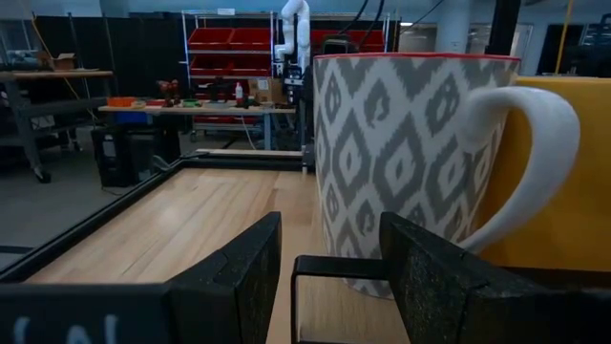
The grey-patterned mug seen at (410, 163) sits 13.1 centimeters from the camera.
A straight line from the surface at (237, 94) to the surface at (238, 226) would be 325.9 centimeters long.
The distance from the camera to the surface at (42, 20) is 450.4 centimeters.
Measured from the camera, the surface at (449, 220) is 13.8 centimeters away.
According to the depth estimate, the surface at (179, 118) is 366.3 centimeters from the camera.
